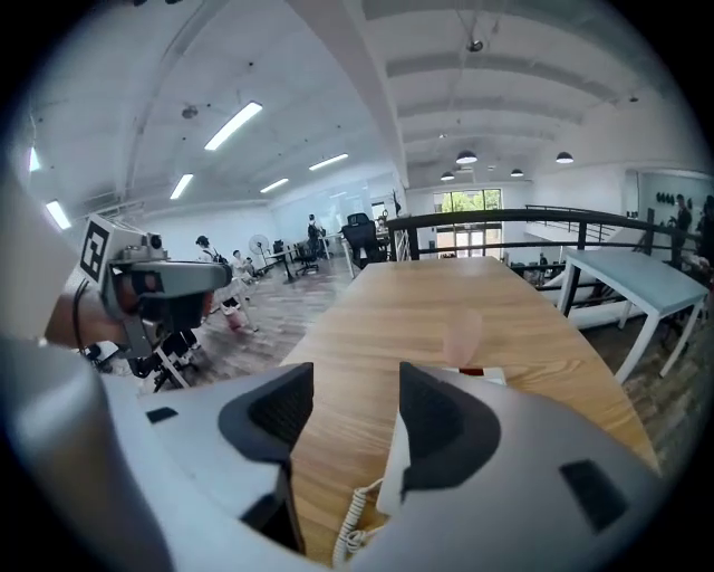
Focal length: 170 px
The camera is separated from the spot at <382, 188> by 5.05 m.
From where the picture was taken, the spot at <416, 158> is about 5.53 m away.
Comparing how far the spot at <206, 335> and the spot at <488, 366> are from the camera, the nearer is the spot at <488, 366>.
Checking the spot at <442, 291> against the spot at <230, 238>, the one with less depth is the spot at <442, 291>.
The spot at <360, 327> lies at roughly 0.51 m from the camera.
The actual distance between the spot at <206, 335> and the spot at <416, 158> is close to 8.22 m.
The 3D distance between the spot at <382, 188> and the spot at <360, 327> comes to 5.64 m.
